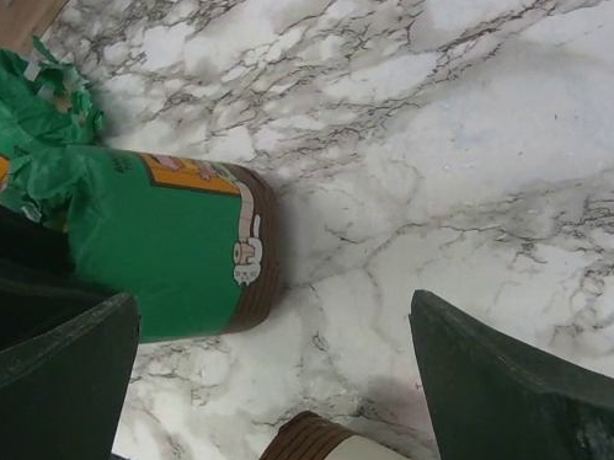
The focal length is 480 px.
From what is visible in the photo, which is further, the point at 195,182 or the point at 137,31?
the point at 137,31

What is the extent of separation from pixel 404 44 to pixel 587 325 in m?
0.188

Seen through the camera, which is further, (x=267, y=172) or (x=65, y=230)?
(x=267, y=172)

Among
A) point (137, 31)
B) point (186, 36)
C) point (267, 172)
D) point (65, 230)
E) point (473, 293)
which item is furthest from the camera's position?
point (137, 31)

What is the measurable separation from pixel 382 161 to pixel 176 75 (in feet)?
0.686

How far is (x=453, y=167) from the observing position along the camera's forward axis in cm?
27.6

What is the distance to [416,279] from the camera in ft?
0.924

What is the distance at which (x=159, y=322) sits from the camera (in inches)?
10.10

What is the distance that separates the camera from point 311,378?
0.312 meters

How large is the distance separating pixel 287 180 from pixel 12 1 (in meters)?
0.453

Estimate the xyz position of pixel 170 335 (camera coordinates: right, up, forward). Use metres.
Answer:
(-0.077, -0.059, 0.269)

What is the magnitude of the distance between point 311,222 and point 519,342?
0.749 feet

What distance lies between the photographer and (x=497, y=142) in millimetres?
265

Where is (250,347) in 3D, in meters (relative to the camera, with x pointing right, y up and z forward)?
(-0.040, -0.084, 0.341)

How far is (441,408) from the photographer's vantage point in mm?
119

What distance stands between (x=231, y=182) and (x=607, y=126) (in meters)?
0.197

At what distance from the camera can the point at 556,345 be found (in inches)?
9.49

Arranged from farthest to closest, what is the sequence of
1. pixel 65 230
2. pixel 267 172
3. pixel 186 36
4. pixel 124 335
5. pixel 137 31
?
pixel 137 31, pixel 186 36, pixel 267 172, pixel 65 230, pixel 124 335

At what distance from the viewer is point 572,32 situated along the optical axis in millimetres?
250

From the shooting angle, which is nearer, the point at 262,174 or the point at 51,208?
the point at 51,208

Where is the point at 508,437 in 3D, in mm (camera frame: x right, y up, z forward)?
(34, -35, 82)

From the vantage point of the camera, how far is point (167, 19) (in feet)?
1.378

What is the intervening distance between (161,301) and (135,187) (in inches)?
2.39
